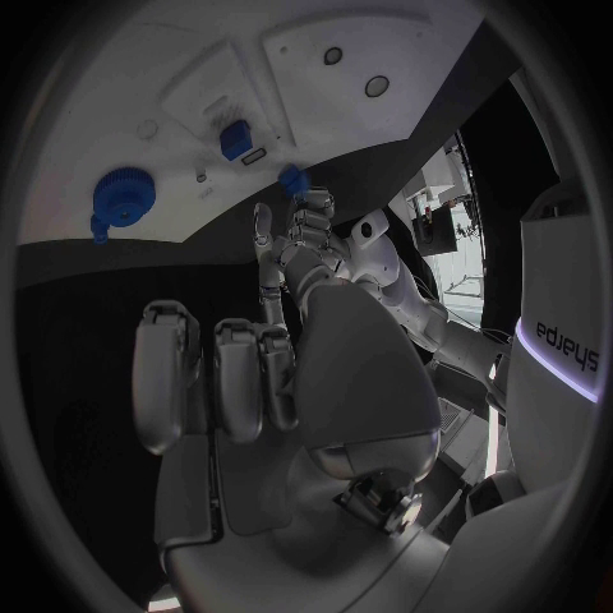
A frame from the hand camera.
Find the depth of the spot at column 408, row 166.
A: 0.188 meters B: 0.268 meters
B
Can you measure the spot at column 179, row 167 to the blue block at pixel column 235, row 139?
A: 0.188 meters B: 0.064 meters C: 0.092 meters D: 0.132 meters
B
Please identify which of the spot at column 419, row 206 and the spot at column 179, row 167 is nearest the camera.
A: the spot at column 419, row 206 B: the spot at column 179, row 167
B
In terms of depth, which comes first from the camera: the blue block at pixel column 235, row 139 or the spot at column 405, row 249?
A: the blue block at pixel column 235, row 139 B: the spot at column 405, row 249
A
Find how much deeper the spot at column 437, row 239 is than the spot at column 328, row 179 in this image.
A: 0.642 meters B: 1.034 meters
B
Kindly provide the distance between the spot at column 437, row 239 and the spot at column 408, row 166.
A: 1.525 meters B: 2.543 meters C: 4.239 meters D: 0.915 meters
A
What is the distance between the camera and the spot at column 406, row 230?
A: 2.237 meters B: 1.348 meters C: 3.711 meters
B
